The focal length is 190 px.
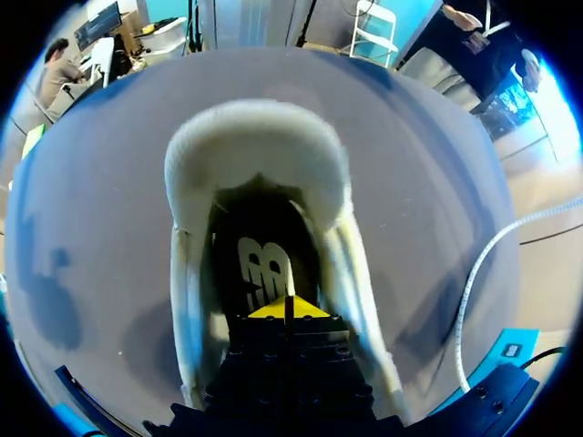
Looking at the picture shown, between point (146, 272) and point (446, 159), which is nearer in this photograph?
point (146, 272)

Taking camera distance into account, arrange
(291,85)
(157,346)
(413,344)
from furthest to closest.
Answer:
1. (291,85)
2. (413,344)
3. (157,346)

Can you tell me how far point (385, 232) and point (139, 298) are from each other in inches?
9.06

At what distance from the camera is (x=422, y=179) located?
194 mm

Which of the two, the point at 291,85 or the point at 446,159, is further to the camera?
the point at 446,159

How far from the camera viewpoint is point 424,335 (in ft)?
0.499

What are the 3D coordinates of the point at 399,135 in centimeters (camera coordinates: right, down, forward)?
(14.3, -11.5, 20.3)

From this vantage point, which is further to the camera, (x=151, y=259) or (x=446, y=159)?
(x=446, y=159)

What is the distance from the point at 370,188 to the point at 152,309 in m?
0.226

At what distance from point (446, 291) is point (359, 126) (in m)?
0.229

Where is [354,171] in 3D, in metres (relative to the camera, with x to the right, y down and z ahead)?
(0.063, -0.050, 0.175)

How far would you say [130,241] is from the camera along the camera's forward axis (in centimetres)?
12.5

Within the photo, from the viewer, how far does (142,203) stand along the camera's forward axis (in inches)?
5.29

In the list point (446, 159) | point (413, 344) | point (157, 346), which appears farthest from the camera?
point (446, 159)

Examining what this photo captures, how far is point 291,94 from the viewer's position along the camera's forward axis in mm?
186

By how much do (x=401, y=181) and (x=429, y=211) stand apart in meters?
0.053

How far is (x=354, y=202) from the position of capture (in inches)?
6.60

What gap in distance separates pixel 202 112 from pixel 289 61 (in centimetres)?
15.1

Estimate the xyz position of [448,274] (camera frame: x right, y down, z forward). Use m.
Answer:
(0.199, 0.064, 0.174)

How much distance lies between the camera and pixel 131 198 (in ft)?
0.436

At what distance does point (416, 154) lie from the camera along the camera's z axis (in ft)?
0.663

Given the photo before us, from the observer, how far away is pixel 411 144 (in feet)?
0.670

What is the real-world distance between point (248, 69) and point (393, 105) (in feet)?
0.703
